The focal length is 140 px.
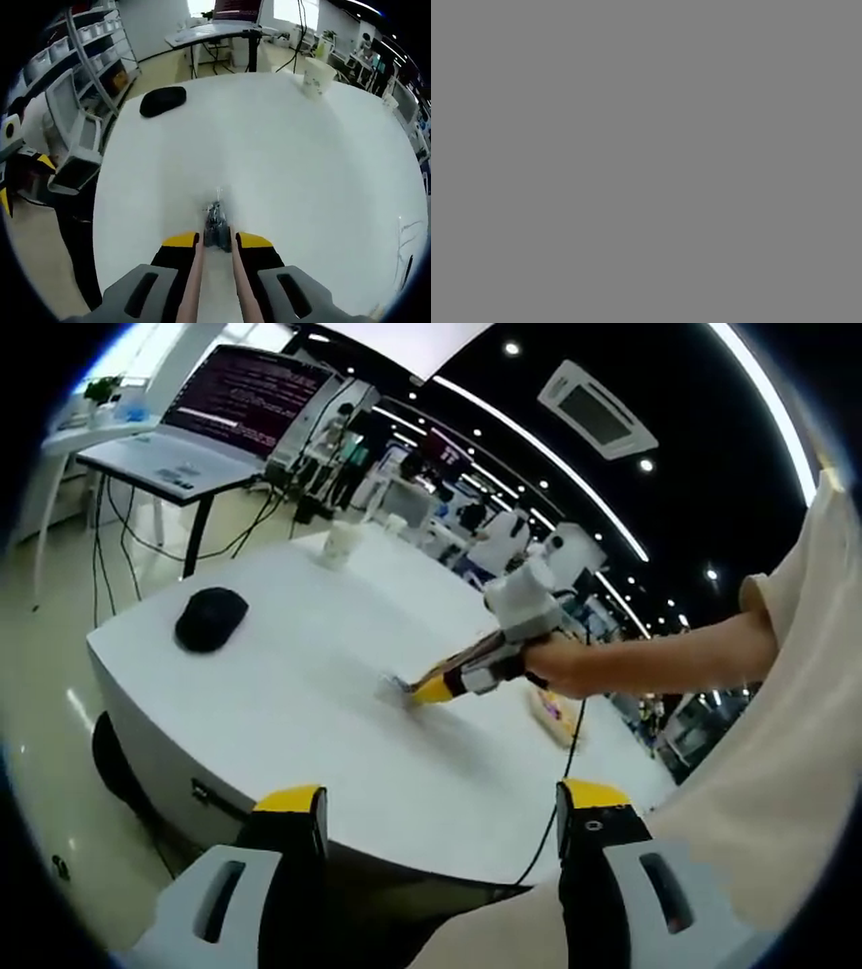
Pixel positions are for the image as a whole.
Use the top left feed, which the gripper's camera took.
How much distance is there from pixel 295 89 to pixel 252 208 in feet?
0.92

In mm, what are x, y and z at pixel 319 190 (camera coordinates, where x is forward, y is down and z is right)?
(152, 31, 132)

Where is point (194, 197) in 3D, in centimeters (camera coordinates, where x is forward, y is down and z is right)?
(16.6, 3.6, -2.8)

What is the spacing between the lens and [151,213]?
0.16 meters

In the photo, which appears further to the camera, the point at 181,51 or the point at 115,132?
the point at 181,51

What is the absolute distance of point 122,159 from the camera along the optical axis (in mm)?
206

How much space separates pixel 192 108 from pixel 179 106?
0.095 ft

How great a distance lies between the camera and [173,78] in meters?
1.86

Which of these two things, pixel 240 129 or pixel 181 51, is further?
pixel 181 51

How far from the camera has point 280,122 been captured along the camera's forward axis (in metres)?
0.21

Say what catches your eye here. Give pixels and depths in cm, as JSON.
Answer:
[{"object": "smooth white round table", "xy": [268, 135], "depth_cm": 19.9}]

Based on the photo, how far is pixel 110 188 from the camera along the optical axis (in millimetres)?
181

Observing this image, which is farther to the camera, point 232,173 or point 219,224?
point 232,173

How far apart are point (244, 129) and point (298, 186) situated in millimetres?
113

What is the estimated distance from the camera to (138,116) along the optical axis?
257 millimetres

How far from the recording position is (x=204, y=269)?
12.4 cm

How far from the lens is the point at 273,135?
0.20 metres

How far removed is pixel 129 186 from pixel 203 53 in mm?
2618
